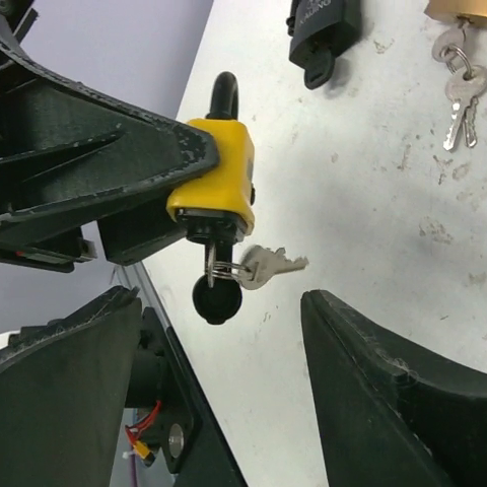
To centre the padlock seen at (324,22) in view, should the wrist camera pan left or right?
Right
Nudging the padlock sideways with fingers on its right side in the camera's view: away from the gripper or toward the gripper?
Toward the gripper
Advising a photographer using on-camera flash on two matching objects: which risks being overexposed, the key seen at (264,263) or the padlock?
The key
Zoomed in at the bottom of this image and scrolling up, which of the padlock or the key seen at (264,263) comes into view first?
The key
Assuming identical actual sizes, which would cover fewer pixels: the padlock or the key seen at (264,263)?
The padlock
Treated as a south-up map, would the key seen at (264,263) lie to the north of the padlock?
Yes
